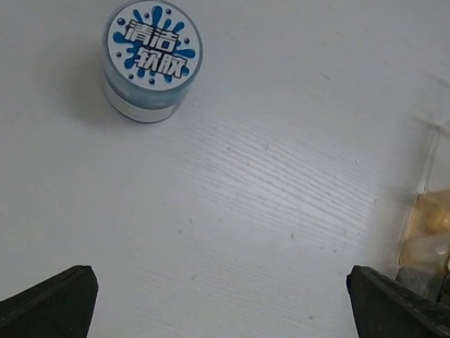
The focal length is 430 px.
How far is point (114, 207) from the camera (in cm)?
32.9
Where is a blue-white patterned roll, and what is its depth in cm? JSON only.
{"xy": [151, 63], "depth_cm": 27.0}
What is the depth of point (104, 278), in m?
0.325
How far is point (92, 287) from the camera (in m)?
0.148
